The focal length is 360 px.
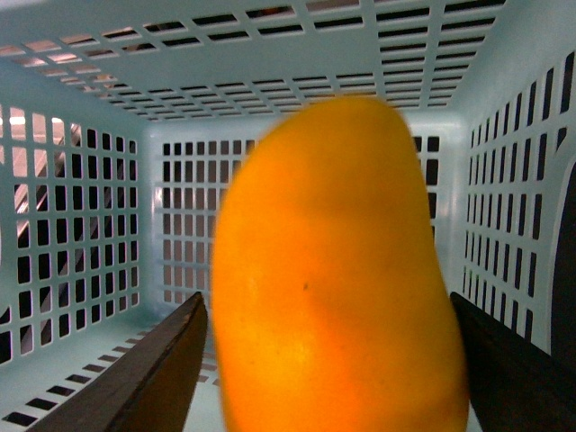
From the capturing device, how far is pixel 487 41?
0.17 meters

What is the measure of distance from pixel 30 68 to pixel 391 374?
277 mm

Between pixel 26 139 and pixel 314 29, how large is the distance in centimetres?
21.8

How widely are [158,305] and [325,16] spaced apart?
0.33m

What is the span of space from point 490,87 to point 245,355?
0.21m

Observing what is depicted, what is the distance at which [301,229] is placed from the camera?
72 mm

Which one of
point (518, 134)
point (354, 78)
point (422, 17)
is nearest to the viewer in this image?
point (422, 17)

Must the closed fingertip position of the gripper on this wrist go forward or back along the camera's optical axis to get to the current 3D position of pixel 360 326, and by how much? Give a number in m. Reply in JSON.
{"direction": "back", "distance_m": 0.030}

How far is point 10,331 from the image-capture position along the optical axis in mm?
257

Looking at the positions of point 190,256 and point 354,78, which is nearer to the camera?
point 354,78

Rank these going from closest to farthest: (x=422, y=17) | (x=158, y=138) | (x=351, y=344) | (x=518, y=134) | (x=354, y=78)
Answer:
(x=351, y=344), (x=422, y=17), (x=518, y=134), (x=354, y=78), (x=158, y=138)

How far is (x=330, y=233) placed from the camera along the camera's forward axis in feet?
0.23

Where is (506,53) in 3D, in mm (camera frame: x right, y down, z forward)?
(106, -81, 173)

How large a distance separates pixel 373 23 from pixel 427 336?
0.14 meters

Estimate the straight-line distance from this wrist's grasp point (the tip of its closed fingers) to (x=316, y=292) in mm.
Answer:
31

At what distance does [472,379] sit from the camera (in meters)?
0.09

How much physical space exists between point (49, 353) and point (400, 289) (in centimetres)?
31.3

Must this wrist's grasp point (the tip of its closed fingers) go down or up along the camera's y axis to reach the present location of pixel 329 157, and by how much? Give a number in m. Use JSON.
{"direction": "up", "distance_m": 0.035}

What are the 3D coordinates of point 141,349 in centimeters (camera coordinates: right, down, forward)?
(-3.1, 2.7, 7.5)

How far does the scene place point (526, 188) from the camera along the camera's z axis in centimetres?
17.2

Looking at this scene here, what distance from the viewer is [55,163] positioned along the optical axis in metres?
0.28

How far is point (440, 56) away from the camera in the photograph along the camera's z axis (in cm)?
18.3

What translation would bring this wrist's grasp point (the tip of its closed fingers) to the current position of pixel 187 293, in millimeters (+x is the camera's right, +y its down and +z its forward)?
(-112, 54, 269)

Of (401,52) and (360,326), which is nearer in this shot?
(360,326)

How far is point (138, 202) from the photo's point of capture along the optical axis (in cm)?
35.6

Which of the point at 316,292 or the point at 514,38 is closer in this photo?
the point at 316,292

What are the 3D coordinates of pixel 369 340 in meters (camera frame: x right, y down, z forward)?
(0.016, 0.024, 0.070)
